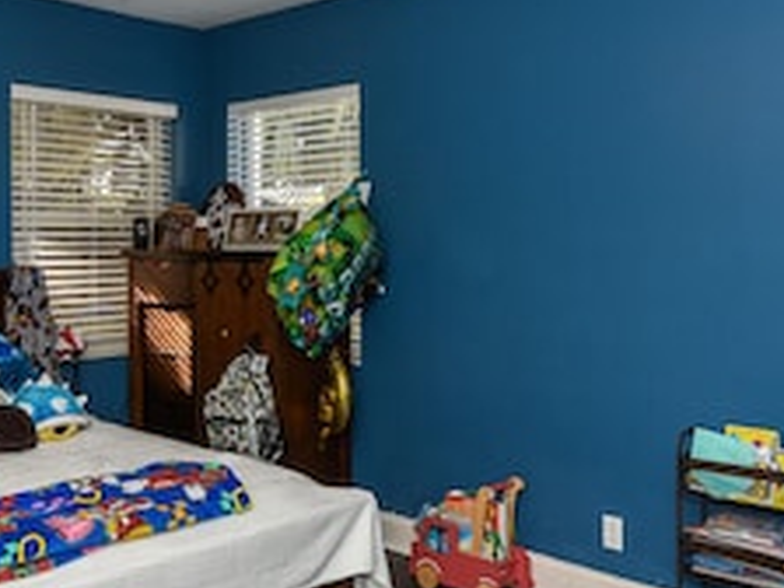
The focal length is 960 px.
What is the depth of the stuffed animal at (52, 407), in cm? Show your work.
Edges: (32, 378), (74, 435)
Real span: about 25.0 cm
Apparent span = sqrt((74 - 32)^2 + (435 - 378)^2) = 71 px
Distance = focal length * real span / apparent span = 960 * 25.0 / 71 = 338.0 cm
